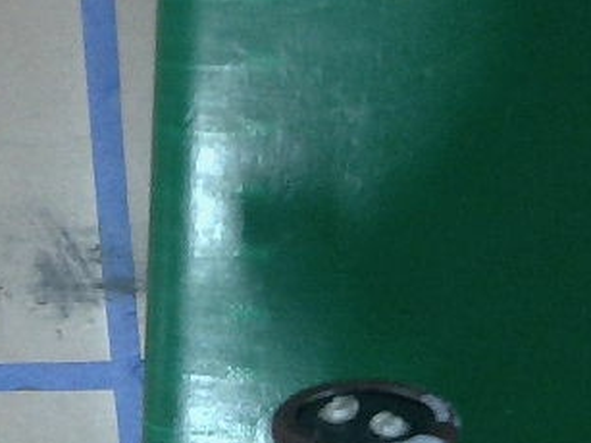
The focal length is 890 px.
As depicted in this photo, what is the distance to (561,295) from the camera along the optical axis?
0.206 meters

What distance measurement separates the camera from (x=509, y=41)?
0.635ft

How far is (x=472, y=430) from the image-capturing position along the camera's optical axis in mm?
214

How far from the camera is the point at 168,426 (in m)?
0.221

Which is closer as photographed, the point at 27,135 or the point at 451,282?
the point at 451,282

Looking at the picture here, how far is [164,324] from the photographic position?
21.6 centimetres

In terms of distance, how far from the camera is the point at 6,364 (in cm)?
29.9

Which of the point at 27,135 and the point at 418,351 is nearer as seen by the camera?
the point at 418,351

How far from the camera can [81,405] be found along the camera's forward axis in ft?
0.985

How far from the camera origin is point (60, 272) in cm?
28.9

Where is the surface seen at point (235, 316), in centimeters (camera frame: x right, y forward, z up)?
(-1.4, 21.3, -2.3)

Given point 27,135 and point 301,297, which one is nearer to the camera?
point 301,297

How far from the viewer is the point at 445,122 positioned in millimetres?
199

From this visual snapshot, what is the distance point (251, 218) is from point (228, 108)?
0.085ft

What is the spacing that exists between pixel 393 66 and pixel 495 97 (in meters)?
0.024

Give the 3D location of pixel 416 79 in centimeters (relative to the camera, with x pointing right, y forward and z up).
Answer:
(2.7, 19.7, 3.1)

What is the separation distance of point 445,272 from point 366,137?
36mm

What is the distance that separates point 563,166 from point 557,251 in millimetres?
20

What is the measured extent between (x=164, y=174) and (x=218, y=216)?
1.6 cm

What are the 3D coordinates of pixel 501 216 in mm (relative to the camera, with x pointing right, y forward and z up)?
(47, 203, 1)

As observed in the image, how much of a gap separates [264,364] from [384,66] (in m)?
0.076
